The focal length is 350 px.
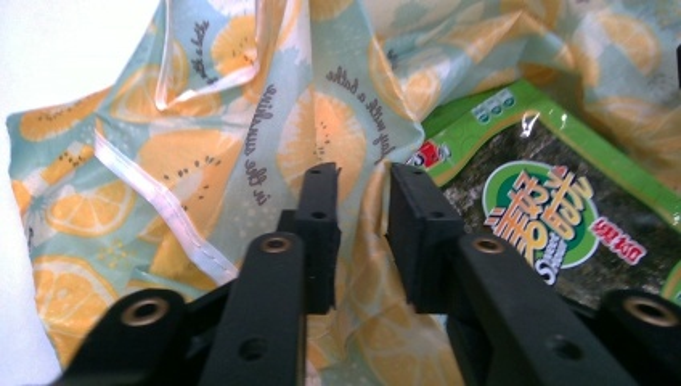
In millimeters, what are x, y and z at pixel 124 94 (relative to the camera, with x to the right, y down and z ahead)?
(-98, -45, 157)

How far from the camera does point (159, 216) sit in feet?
0.465

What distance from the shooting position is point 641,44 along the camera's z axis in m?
0.158

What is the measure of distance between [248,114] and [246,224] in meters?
0.066

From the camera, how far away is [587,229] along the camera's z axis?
146 mm

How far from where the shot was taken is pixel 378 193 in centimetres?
10.6

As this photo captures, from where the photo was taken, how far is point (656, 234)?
0.146 meters

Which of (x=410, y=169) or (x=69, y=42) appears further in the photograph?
(x=69, y=42)

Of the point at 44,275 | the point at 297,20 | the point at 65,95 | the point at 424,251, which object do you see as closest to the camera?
the point at 424,251

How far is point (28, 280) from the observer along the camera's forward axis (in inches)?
5.57

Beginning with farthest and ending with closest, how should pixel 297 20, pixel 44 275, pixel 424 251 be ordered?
pixel 44 275 → pixel 297 20 → pixel 424 251

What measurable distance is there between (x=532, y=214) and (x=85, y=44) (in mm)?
267

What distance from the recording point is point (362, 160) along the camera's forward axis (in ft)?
0.358

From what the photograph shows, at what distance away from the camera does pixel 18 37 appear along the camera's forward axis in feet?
0.699

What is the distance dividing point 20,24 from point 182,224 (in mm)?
215

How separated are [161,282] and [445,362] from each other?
0.314 feet

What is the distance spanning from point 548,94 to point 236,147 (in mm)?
158

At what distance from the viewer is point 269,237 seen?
76 mm

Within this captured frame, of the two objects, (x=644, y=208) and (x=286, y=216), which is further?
(x=644, y=208)

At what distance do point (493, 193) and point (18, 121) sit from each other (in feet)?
0.744

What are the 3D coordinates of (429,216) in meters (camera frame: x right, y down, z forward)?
(0.020, 0.005, 0.080)

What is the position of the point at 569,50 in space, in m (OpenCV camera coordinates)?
(0.106, -0.066, 0.161)

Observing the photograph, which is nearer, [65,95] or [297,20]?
[297,20]
